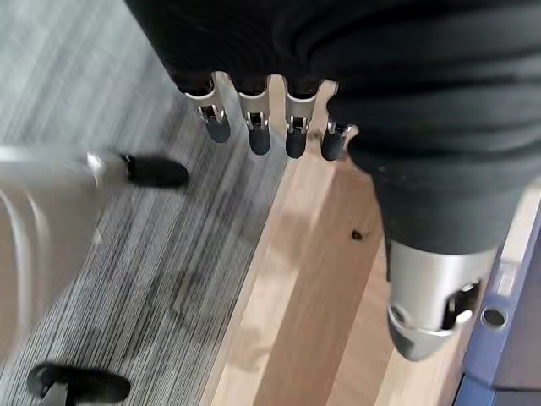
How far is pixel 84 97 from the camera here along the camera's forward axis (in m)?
0.50

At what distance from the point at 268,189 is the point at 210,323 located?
0.36 m

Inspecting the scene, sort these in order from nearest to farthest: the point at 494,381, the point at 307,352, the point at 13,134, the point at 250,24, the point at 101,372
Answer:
the point at 250,24
the point at 494,381
the point at 13,134
the point at 101,372
the point at 307,352

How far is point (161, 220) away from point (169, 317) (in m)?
0.23

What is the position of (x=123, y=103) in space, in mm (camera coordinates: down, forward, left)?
(-228, 527, 304)

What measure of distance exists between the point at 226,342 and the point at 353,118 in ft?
2.21

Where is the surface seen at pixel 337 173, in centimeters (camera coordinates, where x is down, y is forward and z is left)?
(-11.3, 67.0, -15.2)

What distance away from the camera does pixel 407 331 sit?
3.31 inches

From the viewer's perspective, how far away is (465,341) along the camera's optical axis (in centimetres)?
33.5

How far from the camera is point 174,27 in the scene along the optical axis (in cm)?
6.9

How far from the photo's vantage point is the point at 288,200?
0.63m

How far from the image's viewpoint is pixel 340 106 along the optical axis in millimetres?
64

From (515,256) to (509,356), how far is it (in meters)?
0.12

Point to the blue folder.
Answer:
[507,356]

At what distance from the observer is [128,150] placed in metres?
0.54

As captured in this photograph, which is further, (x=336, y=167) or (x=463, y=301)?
(x=336, y=167)

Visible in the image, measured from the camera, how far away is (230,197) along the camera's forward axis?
0.64 m

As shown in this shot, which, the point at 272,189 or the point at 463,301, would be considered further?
the point at 272,189
